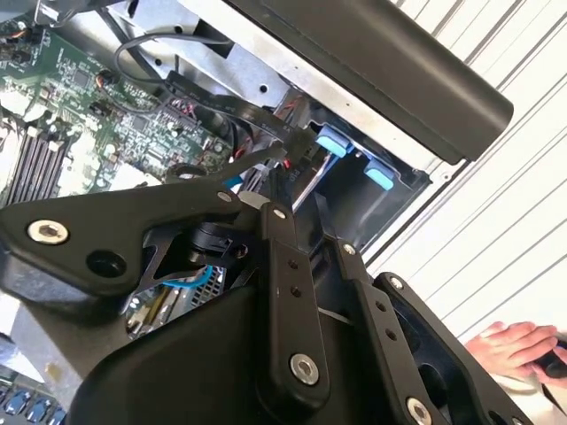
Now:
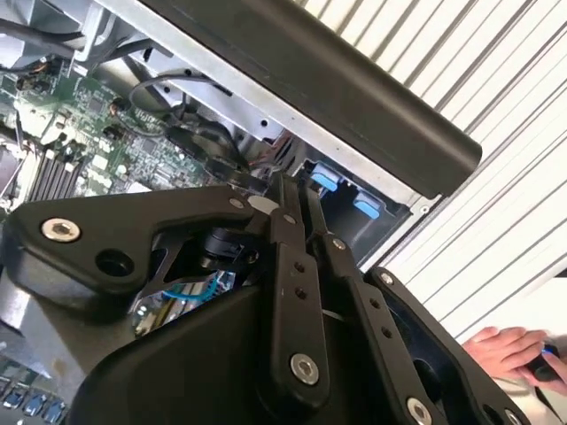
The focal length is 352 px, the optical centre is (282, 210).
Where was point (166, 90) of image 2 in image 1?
[158, 63]
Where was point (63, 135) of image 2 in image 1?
[47, 113]
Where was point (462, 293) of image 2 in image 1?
[472, 284]
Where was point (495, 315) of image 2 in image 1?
[506, 308]
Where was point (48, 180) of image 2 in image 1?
[31, 160]
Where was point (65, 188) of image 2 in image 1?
[50, 169]
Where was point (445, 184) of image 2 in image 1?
[470, 146]
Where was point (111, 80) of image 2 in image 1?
[98, 51]
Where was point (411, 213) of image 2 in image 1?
[430, 182]
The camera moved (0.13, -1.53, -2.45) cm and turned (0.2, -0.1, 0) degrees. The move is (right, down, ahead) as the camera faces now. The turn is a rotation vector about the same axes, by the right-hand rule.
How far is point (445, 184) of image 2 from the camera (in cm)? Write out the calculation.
In image 1: (470, 146)
Lens distortion: small
Without the rotation = (470, 146) rotated by (-0.2, 0.1, 0) degrees = (471, 147)
Disparity in y = 147 − 184 = -37 px
Pixels from centre = 147 − 210 = -63 px
Depth = (focal length × move down − pixels from centre × move ahead) ÷ disparity = (352 × (-1.53) − (-63) × (-2.45)) ÷ (-37) = (-538.56 − 154.35) ÷ (-37) = -692.91 ÷ (-37) = 18.7 cm
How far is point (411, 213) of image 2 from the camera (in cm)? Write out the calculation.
In image 1: (430, 182)
Lens distortion: small
Without the rotation = (430, 182) rotated by (-0.2, 0.1, 0) degrees = (431, 183)
Disparity in y = 183 − 213 = -30 px
Pixels from centre = 183 − 210 = -27 px
Depth = (focal length × move down − pixels from centre × move ahead) ÷ disparity = (352 × (-1.53) − (-27) × (-2.45)) ÷ (-30) = (-538.56 − 66.15) ÷ (-30) = -604.71 ÷ (-30) = 20.2 cm
